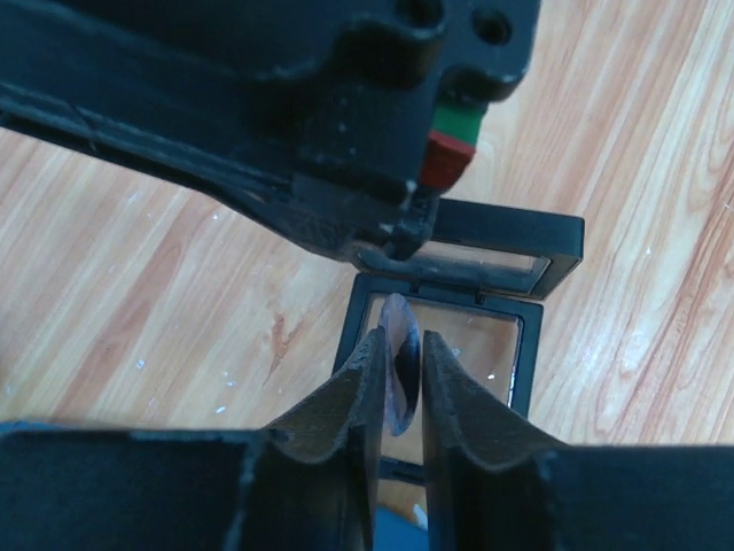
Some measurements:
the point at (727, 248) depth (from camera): 7.5 in
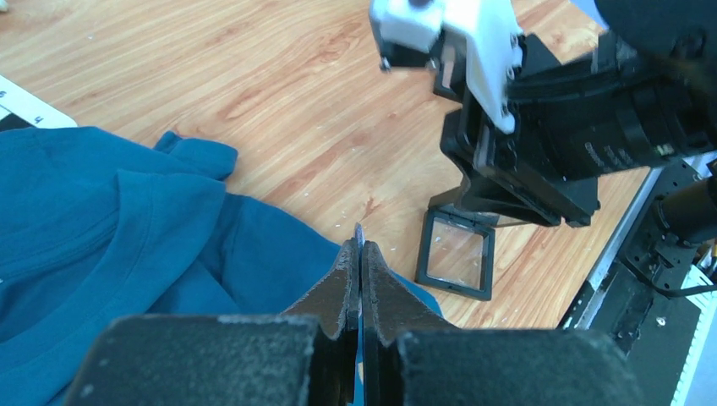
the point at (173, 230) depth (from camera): 9.3 in
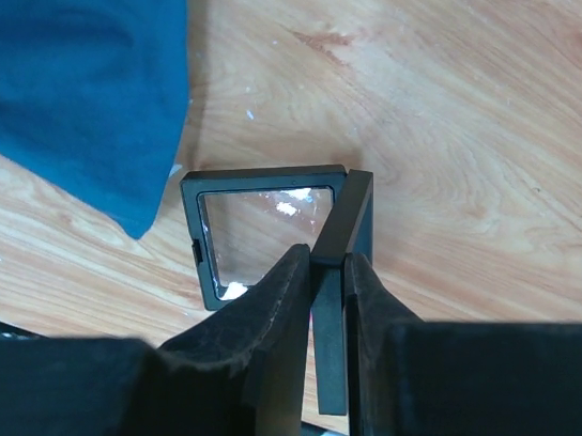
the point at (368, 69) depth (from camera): 7.5 in
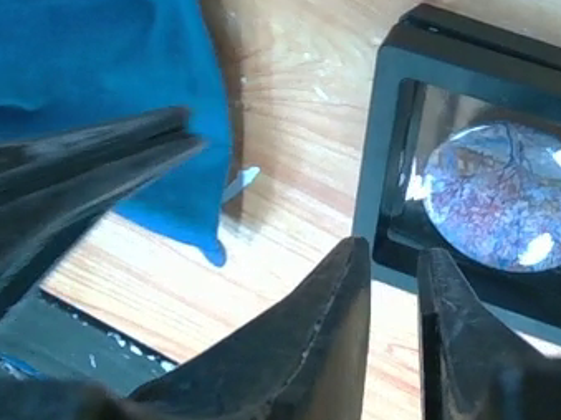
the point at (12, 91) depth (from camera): 8.6 in
